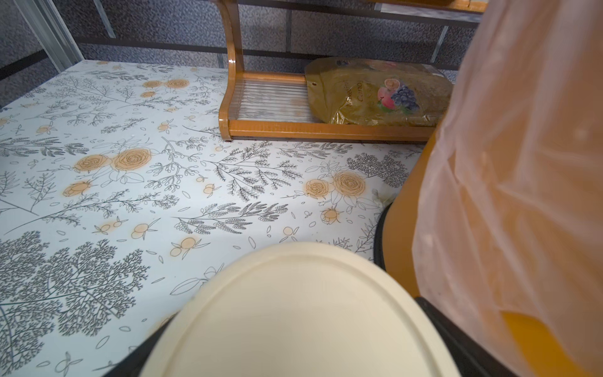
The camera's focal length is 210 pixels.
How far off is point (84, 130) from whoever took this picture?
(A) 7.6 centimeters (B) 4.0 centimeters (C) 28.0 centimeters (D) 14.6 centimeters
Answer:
C
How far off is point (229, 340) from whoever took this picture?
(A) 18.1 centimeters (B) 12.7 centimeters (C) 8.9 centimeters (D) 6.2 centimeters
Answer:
D
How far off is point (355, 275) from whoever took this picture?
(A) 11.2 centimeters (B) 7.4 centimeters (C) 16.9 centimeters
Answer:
B
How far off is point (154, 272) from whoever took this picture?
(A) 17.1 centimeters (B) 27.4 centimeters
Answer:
A
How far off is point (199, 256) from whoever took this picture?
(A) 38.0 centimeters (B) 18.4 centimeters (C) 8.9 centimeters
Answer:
B
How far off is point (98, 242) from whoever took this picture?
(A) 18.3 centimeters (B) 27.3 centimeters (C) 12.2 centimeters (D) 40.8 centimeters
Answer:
A
